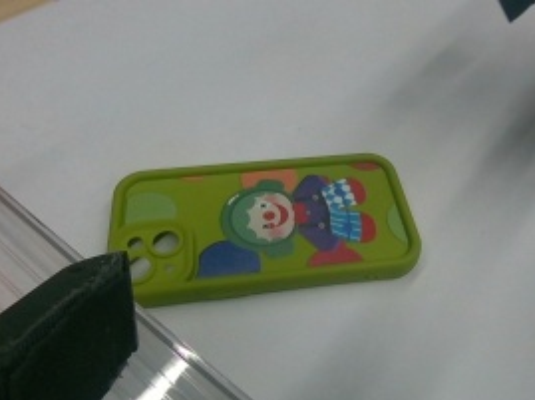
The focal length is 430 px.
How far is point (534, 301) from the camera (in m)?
0.216
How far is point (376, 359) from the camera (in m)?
0.193
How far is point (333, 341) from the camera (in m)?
0.197
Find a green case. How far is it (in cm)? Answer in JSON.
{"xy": [267, 225], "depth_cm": 21.6}
